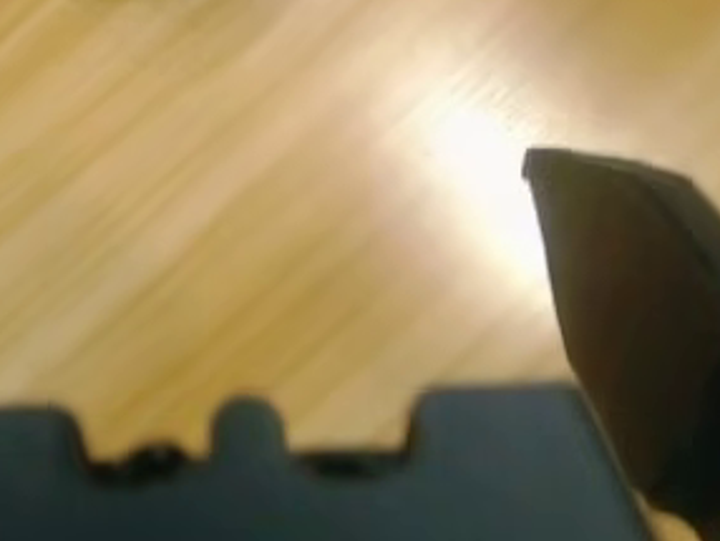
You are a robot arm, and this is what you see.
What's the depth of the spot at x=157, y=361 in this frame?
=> about 10.2in
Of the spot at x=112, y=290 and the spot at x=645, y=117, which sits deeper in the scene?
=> the spot at x=645, y=117
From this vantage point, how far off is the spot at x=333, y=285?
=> about 10.7in
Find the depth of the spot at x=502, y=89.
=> about 11.0in
